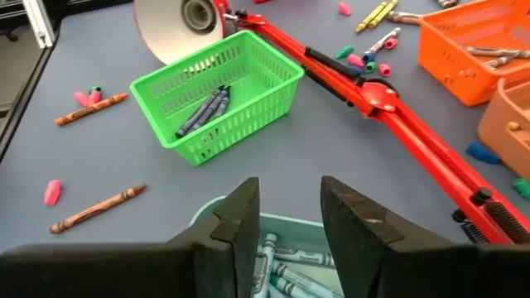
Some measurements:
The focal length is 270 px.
[request] To be placed on the green basket located at <240, 63>, does the grey-blue crayon located at <183, 127> have to go down or up in the frame? Answer in JSON.
[reply] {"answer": "up"}
[request] Ignoring left and right, is the green basket located at <240, 63> up or down from the pink stub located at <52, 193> in the picture? Answer in JSON.
[reply] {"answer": "up"}
[request] Left or right: which way does the green basket located at <240, 63> travel to reach the pink stub in this shot? Answer in JSON.
[reply] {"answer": "left"}
[request] Up or down in the image: which way must the adjacent brown crayon located at <133, 191> move to reach the grey-blue crayon located at <183, 127>? Answer in JSON.
[reply] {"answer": "up"}
